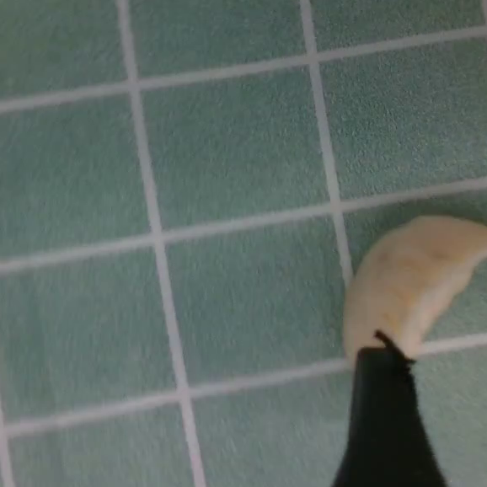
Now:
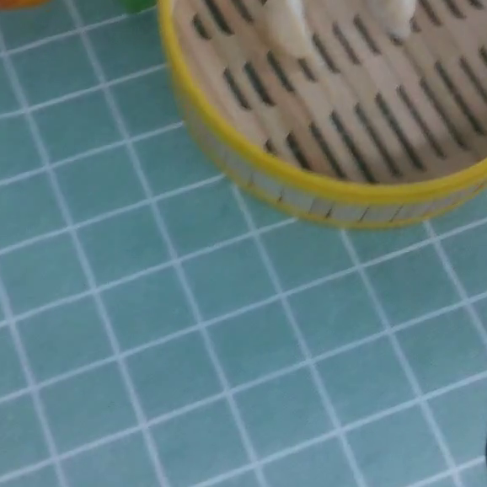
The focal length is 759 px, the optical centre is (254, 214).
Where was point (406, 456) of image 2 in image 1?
out of view
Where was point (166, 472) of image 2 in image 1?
out of view
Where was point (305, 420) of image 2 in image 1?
out of view
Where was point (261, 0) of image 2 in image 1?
out of view
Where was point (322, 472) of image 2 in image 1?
out of view
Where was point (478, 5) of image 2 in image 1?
out of view
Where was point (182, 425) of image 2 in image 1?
out of view
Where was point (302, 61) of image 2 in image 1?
out of view
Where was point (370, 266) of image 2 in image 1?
out of view
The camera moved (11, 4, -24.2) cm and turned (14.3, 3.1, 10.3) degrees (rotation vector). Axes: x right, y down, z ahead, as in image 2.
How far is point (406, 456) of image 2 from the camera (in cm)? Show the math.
Match in image 1: out of view, so can't triangulate
Depth by eye ~ 40.3 cm
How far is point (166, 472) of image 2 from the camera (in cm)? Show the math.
Match in image 1: out of view, so can't triangulate
Depth by eye ~ 39.8 cm
